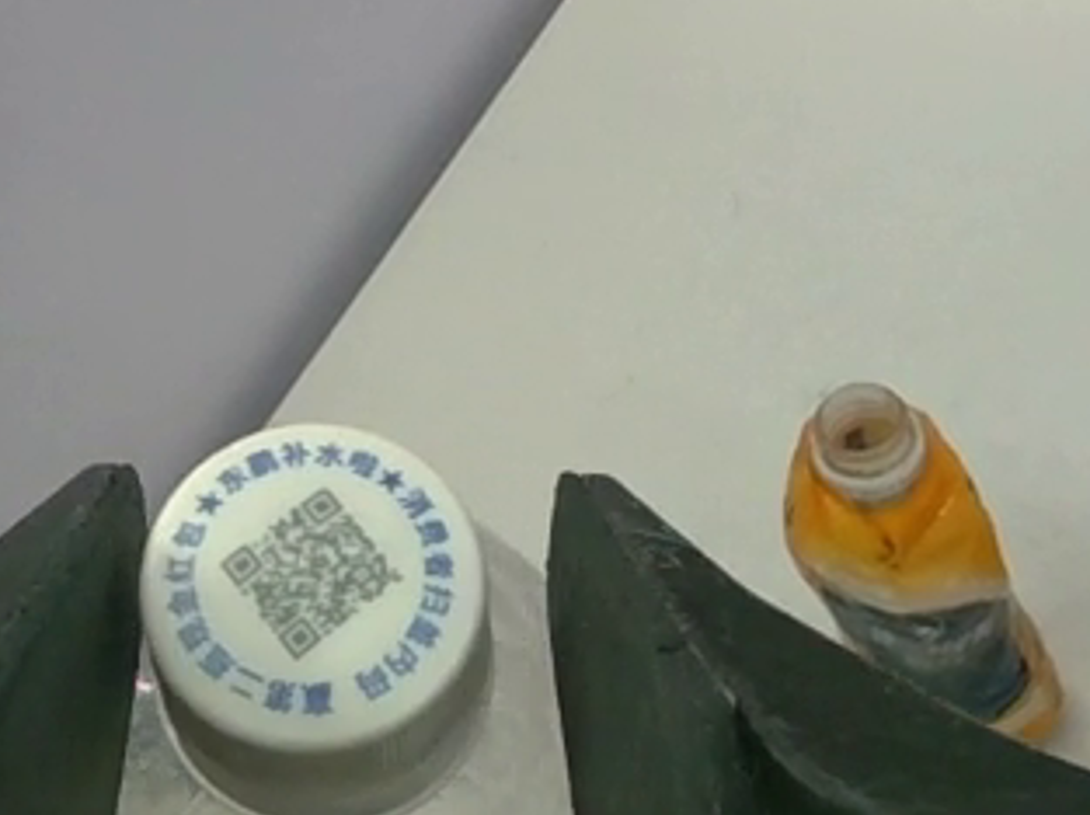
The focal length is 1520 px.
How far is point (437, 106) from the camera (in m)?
0.916
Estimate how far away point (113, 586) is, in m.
0.123
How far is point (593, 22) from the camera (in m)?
0.933
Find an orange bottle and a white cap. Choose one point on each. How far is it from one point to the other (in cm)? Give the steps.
Orange bottle: pixel (889, 534), depth ≈ 43.2 cm
White cap: pixel (315, 559), depth ≈ 12.9 cm
Gap in the image plane ≈ 15.9 cm
Depth gap = 43.2 − 12.9 = 30.3 cm
Distance = √(gap in the image plane² + depth gap²) = √(15.9² + 30.3²) = 34.2 cm
